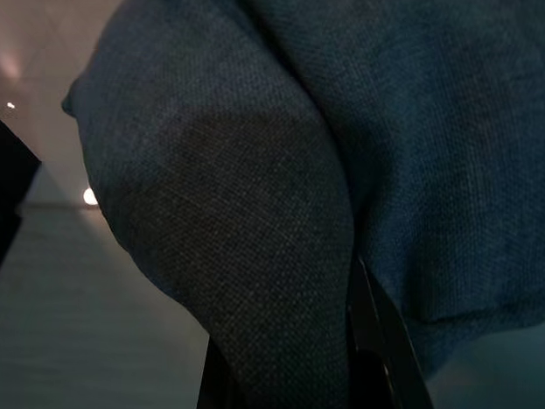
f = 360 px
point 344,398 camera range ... 61mm
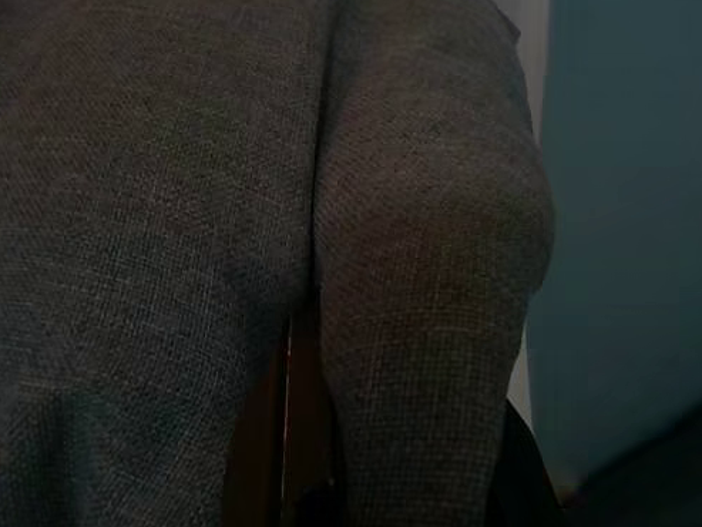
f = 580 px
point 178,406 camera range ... 83mm
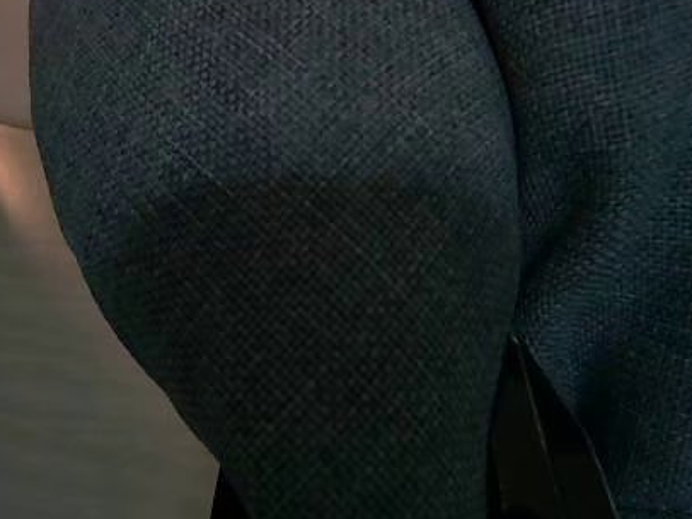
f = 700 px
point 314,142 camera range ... 65mm
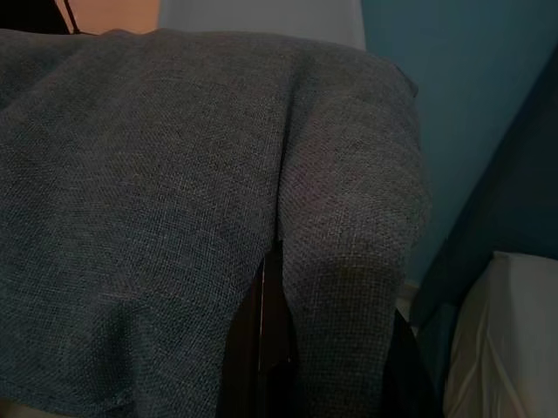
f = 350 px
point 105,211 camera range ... 99mm
